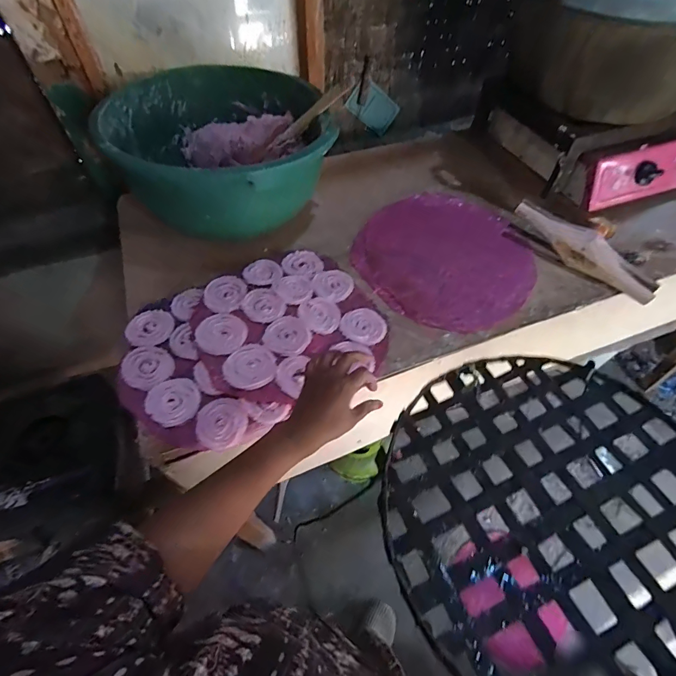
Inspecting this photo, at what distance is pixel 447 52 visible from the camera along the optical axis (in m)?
1.123

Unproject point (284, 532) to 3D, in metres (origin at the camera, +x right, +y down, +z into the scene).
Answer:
(-0.187, 0.686, 1.344)

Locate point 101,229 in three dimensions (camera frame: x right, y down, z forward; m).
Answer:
(-0.628, -0.287, 1.012)

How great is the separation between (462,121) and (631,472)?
50.24 inches

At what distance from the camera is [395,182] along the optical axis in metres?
0.938

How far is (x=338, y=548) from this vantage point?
4.221ft

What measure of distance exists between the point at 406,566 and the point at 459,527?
6.5 cm

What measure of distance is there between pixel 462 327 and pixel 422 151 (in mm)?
562

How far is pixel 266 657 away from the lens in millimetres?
268

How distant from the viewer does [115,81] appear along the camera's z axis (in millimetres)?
830

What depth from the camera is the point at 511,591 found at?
338mm

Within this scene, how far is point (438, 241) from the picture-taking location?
0.804 m

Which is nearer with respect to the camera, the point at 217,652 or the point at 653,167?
the point at 217,652

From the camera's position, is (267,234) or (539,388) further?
(267,234)

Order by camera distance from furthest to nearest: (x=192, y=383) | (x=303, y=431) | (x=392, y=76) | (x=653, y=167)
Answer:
(x=392, y=76) > (x=653, y=167) > (x=192, y=383) > (x=303, y=431)

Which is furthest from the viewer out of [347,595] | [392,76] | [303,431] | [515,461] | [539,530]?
[347,595]

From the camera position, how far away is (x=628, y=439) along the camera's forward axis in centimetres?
42.1

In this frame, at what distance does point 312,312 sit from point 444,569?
436 mm

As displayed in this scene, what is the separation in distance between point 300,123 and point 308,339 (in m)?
0.444

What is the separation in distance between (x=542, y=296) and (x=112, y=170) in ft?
3.378

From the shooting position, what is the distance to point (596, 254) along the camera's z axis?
71.0 cm

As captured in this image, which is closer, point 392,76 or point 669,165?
point 669,165

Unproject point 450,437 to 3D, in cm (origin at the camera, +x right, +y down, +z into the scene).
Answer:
(12.9, 11.4, 43.5)
